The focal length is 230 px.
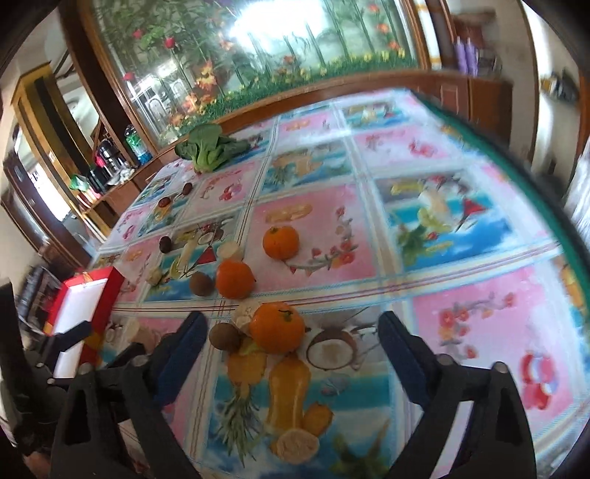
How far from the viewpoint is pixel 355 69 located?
0.92m

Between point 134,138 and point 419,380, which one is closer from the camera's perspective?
point 419,380

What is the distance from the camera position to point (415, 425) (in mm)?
85

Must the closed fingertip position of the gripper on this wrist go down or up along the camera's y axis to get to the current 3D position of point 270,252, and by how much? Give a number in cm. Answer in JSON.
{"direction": "up", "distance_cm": 3.4}

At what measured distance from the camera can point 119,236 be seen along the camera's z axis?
41.6cm

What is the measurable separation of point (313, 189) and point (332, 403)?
0.22 meters

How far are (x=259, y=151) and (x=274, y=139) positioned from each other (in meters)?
0.04

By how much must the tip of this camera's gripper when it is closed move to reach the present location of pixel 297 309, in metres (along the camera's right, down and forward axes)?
(0.003, 0.009, 0.038)

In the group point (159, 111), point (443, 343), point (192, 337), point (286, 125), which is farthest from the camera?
point (159, 111)

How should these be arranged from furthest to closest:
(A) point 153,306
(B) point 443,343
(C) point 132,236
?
(C) point 132,236, (A) point 153,306, (B) point 443,343

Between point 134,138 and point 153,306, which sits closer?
point 153,306

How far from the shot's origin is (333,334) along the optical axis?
14.5cm

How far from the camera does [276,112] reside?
42.43 inches

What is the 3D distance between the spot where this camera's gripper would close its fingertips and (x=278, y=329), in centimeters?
1.6

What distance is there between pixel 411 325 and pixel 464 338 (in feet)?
0.13

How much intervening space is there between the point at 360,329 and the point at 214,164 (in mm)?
422

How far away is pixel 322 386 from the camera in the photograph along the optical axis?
12.3 centimetres

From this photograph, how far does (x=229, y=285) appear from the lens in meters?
0.18

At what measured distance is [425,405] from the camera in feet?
0.17

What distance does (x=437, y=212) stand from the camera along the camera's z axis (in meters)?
0.18

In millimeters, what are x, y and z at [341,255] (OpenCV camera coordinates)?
(41, 5, 187)

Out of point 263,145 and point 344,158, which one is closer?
point 344,158

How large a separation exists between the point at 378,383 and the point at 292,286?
0.330ft

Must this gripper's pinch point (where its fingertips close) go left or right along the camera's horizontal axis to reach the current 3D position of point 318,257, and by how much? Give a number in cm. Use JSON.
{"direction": "right", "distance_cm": 2.1}

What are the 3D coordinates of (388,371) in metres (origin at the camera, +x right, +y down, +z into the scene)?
(0.058, 0.074, 0.114)

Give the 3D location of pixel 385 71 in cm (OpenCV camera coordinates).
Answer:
(50.4, -96.9, 87.9)

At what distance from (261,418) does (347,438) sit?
0.06 metres
